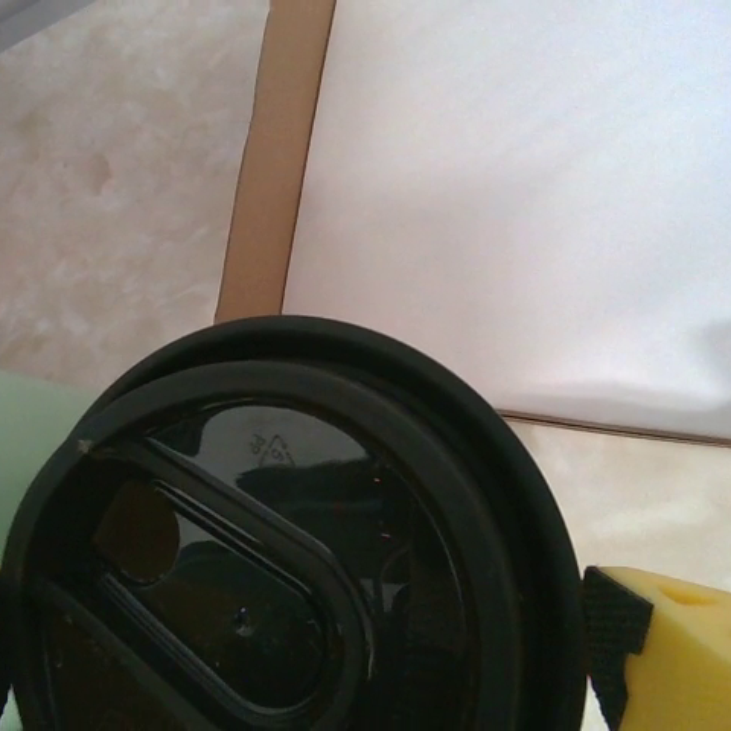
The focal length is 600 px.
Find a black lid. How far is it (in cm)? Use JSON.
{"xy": [288, 532], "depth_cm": 7.8}
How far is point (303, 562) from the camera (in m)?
0.076
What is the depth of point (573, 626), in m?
0.076
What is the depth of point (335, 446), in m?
0.079
